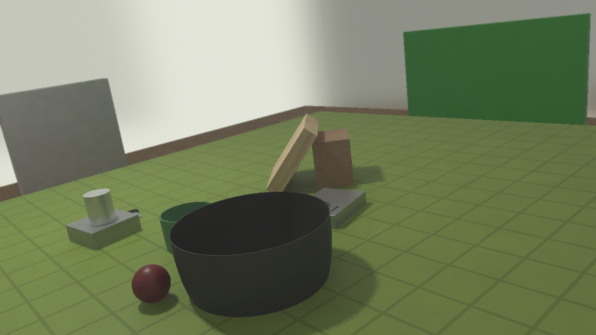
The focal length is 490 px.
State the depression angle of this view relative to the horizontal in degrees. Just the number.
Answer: 16
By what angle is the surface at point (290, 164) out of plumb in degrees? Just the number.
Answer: 0
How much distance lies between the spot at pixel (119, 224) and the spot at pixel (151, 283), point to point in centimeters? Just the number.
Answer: 24.8
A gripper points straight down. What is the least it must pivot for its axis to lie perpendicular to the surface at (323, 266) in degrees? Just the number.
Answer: 80
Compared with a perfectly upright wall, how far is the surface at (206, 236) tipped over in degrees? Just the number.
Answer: 6
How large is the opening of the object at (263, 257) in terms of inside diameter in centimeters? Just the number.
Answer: 18.1
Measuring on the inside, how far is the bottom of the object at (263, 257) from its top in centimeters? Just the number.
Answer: 7.2
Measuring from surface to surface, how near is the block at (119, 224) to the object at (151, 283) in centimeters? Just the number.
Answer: 19.4
